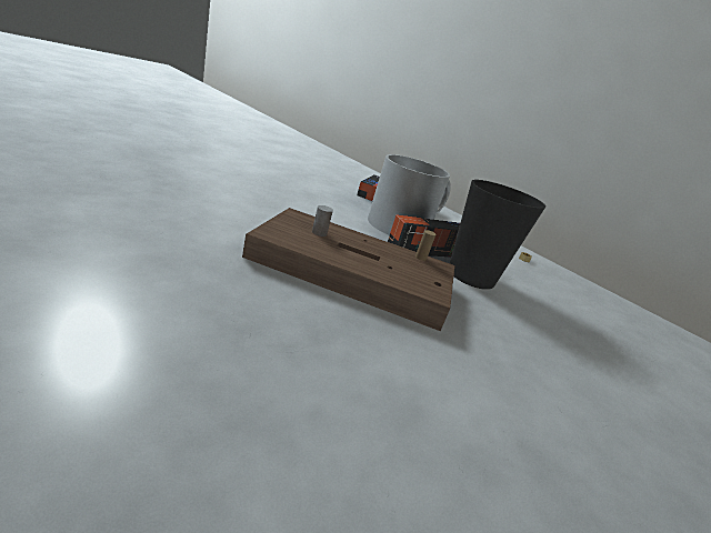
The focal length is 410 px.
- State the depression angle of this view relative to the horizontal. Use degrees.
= 26
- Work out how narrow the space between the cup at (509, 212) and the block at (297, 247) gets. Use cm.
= 2.5
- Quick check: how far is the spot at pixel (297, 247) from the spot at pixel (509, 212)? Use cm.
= 22.0
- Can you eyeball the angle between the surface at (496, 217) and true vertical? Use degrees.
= 7
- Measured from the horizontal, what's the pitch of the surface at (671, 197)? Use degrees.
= 90
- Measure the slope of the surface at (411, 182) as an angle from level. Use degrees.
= 90
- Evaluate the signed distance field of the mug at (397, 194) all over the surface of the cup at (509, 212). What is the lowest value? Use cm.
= 5.5
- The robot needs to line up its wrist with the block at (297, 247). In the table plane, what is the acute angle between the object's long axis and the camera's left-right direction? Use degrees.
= 15
